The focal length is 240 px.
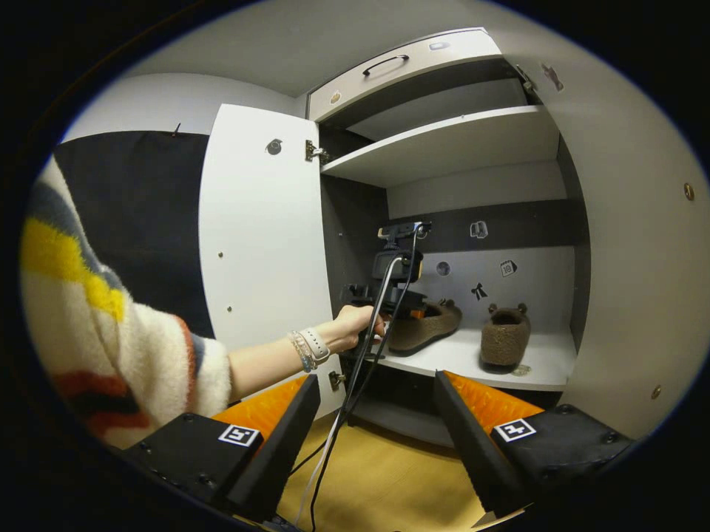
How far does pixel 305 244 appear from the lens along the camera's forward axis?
0.459m

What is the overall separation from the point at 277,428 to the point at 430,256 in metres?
0.617

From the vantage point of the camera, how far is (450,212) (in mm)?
573

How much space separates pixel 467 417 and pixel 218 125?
0.544m

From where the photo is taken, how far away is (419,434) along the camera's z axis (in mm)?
337

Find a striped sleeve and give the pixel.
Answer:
(120,325)

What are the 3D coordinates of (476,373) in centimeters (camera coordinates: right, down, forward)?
(19.3, 19.7, 30.3)

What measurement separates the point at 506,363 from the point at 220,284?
47.5cm

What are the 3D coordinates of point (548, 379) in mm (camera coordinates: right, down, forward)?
(285, 192, 219)

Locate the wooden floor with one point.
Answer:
(385,480)

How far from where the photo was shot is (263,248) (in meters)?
0.393

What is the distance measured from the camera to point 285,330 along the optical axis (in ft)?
1.355

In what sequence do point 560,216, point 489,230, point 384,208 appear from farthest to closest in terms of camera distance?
1. point 384,208
2. point 489,230
3. point 560,216

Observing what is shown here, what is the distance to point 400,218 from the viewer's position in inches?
26.82

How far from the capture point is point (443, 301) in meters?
0.594

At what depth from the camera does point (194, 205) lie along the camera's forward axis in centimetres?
84.6

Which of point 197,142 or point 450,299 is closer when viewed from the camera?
point 450,299

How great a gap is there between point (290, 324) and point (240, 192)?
0.289m

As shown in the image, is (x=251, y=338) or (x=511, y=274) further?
(x=511, y=274)
